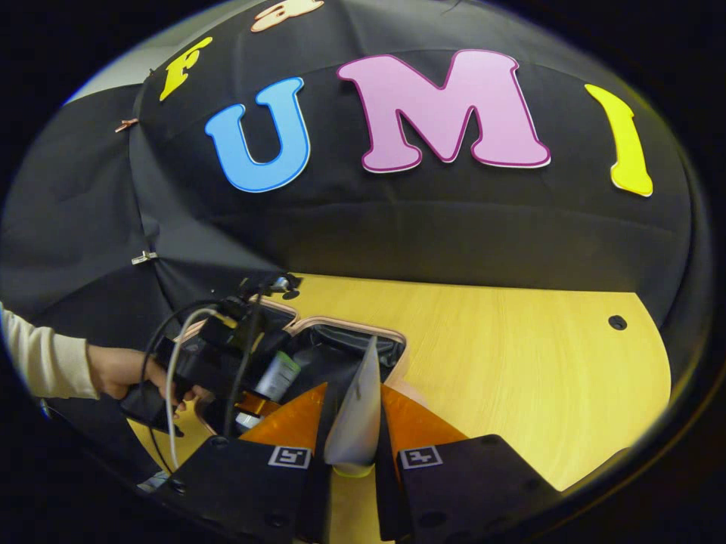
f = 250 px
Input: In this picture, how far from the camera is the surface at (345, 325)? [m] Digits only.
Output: 0.426
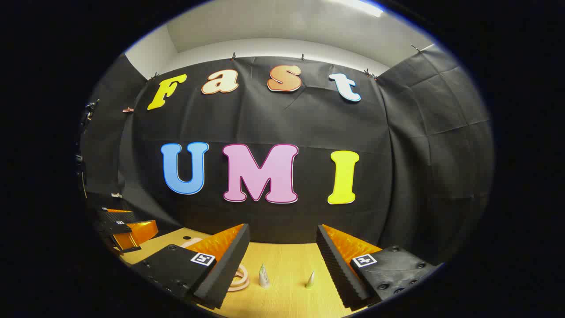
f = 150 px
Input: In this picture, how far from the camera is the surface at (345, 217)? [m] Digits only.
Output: 0.668
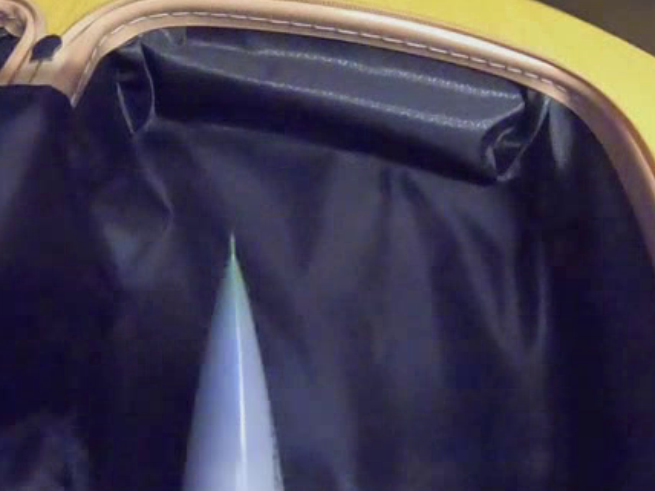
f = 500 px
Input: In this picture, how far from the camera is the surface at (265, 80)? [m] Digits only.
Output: 0.193
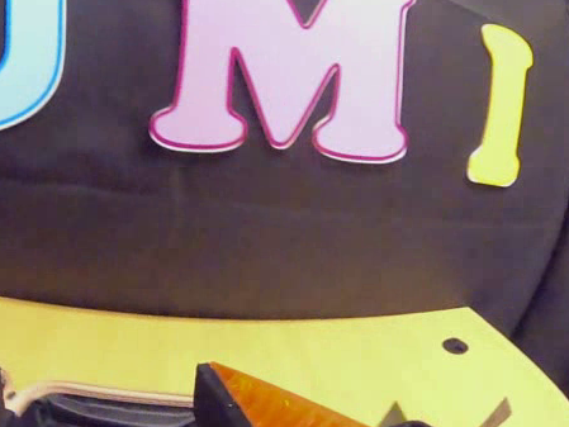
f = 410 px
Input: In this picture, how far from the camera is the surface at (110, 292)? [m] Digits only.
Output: 0.572
